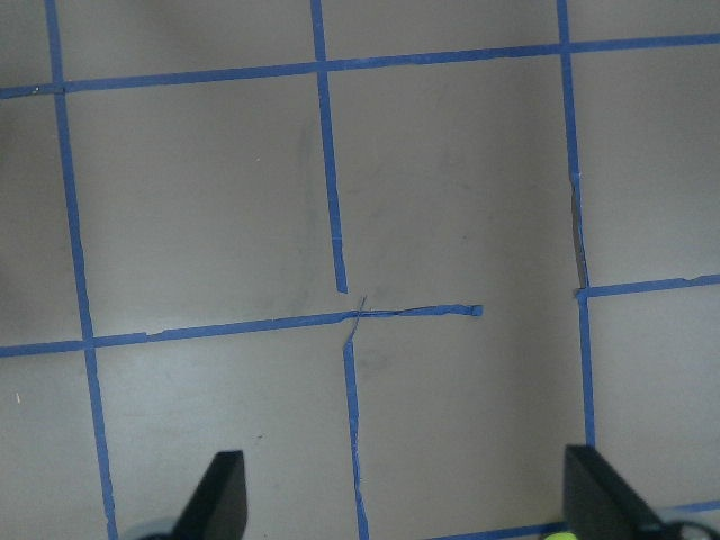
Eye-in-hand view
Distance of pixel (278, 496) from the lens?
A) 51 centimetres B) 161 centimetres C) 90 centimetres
A) 51 centimetres
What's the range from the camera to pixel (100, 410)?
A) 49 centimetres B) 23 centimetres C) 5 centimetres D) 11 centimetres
A) 49 centimetres
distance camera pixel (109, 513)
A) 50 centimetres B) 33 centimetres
A) 50 centimetres
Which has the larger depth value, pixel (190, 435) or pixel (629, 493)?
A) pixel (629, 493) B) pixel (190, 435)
B) pixel (190, 435)
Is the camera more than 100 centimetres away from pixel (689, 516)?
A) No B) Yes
A) No
